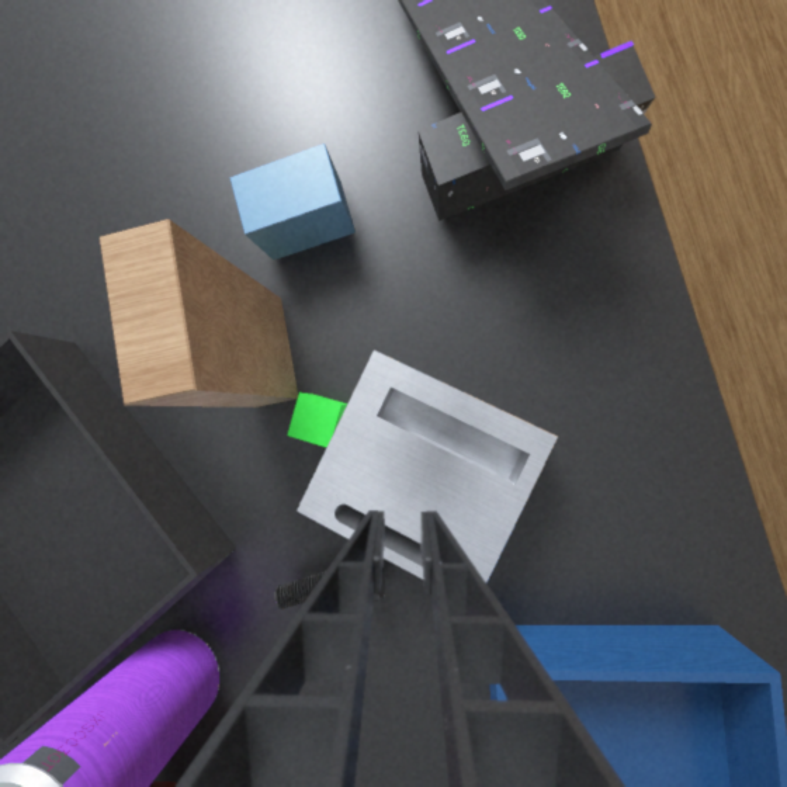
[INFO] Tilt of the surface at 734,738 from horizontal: 90 deg
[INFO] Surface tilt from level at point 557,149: 19 deg
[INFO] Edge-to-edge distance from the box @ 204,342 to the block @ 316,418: 0.010 m
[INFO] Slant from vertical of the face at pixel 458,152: 90 deg
